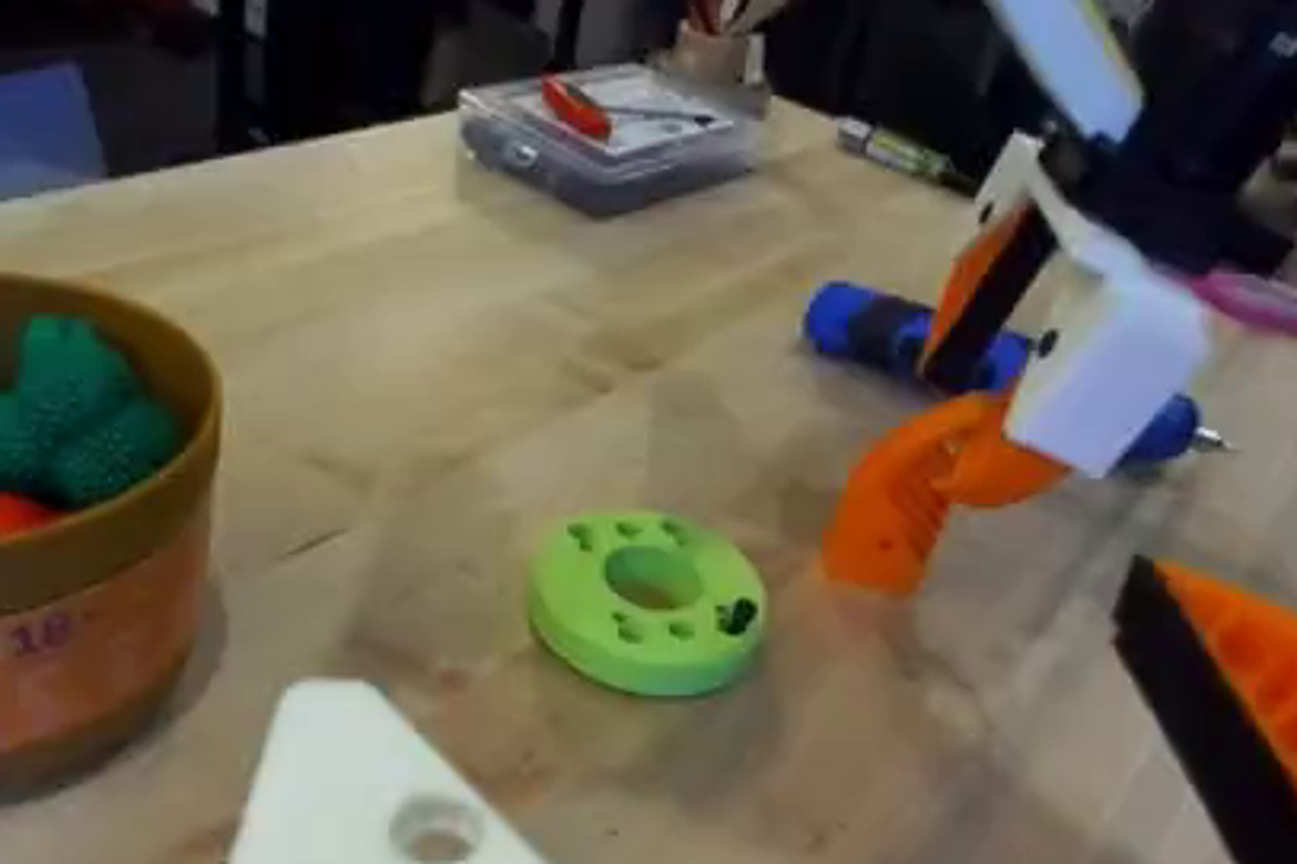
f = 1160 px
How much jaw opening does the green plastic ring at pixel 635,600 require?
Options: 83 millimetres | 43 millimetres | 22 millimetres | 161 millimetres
83 millimetres
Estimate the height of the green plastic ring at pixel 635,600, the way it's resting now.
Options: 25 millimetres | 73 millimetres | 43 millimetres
25 millimetres
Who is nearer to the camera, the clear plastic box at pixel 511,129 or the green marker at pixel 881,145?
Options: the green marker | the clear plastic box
the clear plastic box
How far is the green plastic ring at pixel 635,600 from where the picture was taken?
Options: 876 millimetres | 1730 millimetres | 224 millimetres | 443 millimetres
443 millimetres
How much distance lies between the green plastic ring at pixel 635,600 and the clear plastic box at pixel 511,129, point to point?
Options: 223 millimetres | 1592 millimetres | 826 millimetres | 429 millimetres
429 millimetres
